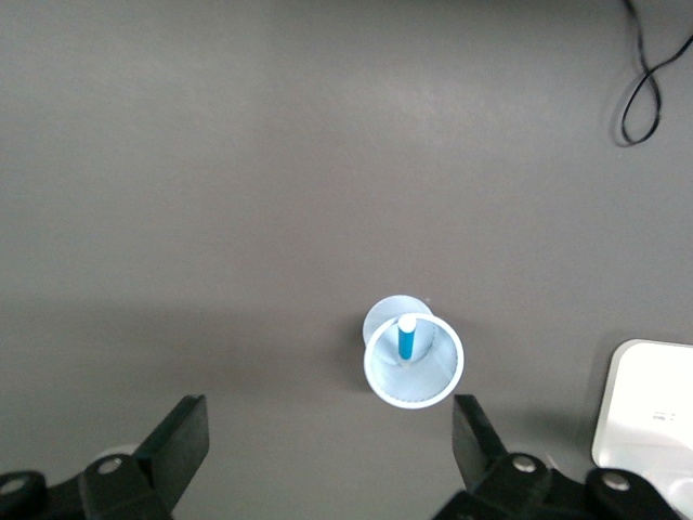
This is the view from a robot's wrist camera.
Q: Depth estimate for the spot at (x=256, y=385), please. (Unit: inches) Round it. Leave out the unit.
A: 19
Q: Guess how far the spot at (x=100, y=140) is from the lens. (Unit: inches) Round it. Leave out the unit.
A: 17
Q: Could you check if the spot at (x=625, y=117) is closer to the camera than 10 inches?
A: No
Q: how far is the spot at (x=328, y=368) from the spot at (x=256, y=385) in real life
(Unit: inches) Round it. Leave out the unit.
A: 3
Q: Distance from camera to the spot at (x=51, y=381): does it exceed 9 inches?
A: Yes
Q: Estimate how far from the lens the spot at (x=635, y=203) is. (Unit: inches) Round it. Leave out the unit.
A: 18
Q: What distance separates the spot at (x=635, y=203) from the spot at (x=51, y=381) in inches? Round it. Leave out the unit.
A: 27
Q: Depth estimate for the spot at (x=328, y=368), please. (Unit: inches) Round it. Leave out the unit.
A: 19
